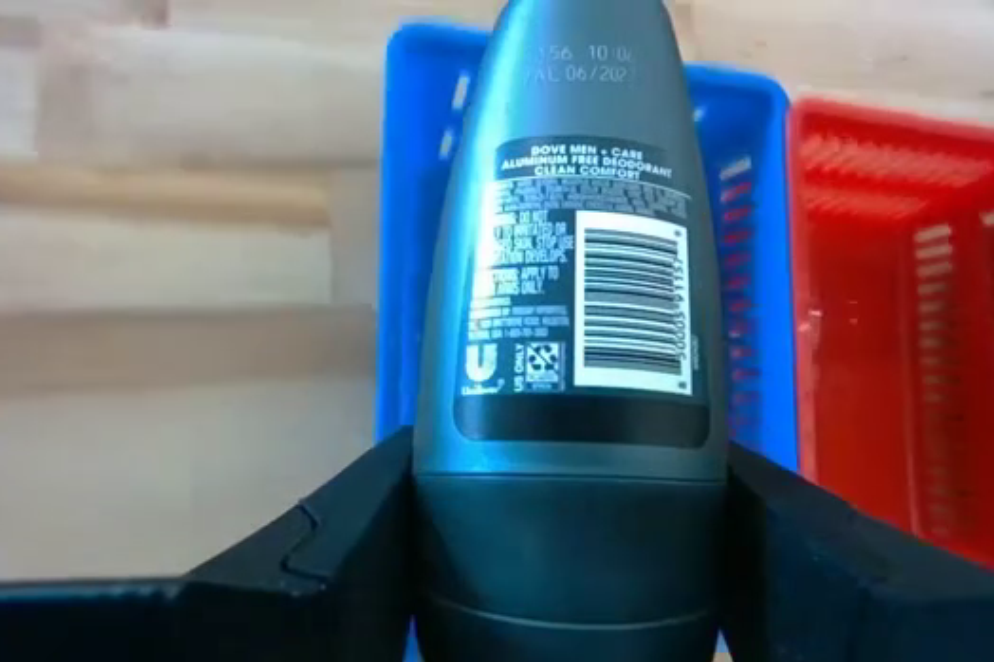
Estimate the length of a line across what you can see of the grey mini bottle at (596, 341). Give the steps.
Actual size ≈ 4.2 cm
Opposite edges: (423, 341), (721, 341)
Size in the image = 721 - 423 = 298 px
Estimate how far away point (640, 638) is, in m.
0.073
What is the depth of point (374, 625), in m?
0.074
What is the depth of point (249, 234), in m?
0.197
